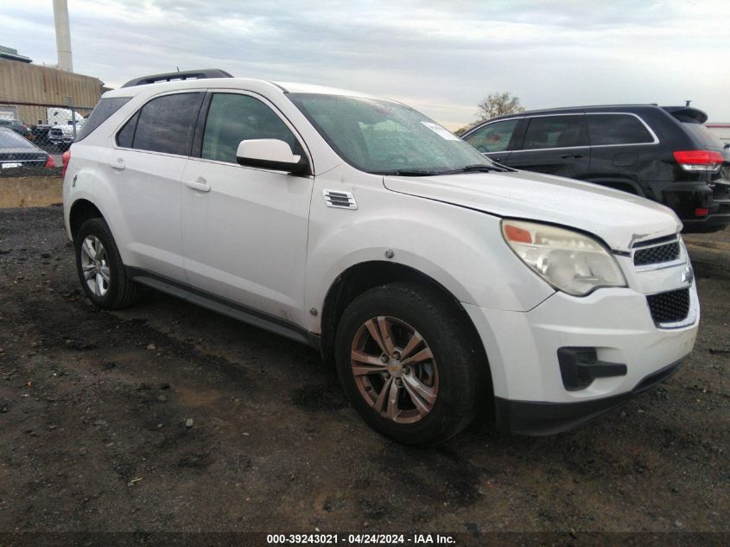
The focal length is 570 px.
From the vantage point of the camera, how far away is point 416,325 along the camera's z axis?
2.55m

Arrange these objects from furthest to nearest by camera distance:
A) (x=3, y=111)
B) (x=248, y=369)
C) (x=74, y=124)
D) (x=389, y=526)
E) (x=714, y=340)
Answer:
(x=3, y=111)
(x=74, y=124)
(x=714, y=340)
(x=248, y=369)
(x=389, y=526)

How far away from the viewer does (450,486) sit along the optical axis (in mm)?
2510

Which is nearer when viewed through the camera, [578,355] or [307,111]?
[578,355]

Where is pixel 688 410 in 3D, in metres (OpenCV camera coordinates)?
(1.86, 0.79, 3.25)

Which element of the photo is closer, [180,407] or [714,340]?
[180,407]

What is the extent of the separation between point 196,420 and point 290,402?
53cm

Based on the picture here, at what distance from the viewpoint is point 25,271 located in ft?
19.3

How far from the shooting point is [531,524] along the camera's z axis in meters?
2.29

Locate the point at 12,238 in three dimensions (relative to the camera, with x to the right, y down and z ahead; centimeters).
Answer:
(-463, -46, 742)

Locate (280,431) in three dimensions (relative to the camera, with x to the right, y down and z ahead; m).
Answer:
(-0.44, 0.82, 2.93)

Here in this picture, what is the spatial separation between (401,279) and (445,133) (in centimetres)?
159

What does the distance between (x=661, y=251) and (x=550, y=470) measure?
115 centimetres

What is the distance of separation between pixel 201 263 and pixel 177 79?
6.31ft

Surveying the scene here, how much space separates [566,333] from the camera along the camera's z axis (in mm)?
2252

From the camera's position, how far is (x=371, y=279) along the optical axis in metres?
2.93

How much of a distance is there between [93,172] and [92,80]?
2769 inches

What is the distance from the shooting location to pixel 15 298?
16.5 ft

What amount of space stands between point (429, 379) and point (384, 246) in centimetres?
65

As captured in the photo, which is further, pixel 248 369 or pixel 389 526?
pixel 248 369

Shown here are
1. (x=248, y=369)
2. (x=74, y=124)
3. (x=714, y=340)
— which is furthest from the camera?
(x=74, y=124)

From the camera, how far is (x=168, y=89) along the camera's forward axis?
4105mm

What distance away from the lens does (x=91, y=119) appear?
15.4 feet
